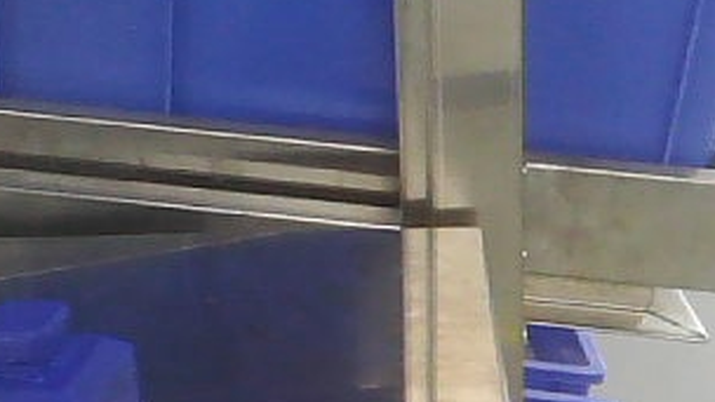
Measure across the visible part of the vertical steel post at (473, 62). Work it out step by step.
Real size ≈ 6.1 cm
Edges: (398, 62), (523, 62)
Size in pixels = 523 - 398 = 125 px
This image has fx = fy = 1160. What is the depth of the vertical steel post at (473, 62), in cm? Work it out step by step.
Distance from the camera = focal length · real size / size in pixels = 1160 · 6.1 / 125 = 56.6 cm
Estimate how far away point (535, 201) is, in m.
0.643
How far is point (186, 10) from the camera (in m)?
0.649
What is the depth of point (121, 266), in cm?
56.6
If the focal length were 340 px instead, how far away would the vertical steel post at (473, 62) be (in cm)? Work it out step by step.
Distance from the camera = focal length · real size / size in pixels = 340 · 6.1 / 125 = 16.6 cm
